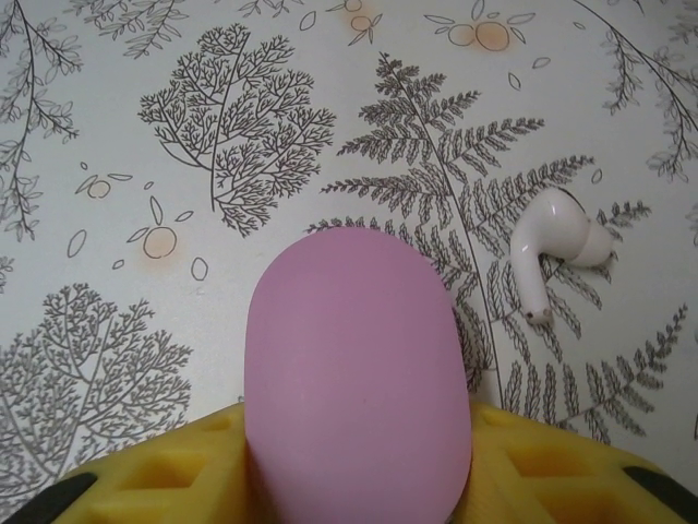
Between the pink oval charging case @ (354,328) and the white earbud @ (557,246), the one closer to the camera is the pink oval charging case.
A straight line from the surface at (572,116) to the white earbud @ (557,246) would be 1.9 inches long.
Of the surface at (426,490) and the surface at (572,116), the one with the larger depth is the surface at (572,116).
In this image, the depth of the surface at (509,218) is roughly 4.5 inches.
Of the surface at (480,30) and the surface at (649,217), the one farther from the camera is the surface at (480,30).
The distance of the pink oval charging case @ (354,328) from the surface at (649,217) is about 3.7 inches.
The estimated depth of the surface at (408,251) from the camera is 3.4 inches.
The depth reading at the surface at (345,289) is 3.1 inches.
